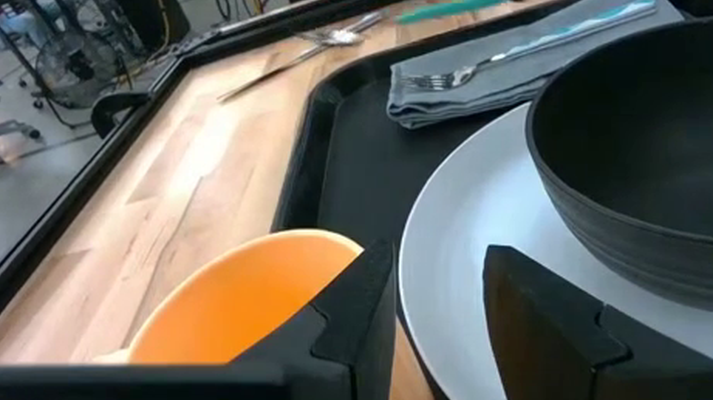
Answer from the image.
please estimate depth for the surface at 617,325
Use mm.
approx. 67 millimetres
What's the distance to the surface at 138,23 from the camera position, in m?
approx. 3.671 metres
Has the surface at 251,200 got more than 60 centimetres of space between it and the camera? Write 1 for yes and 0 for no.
0
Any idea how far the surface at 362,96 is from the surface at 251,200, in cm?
approx. 15.2 centimetres
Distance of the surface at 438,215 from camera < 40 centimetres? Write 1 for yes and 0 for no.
1
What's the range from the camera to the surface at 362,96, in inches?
approx. 18.6 inches
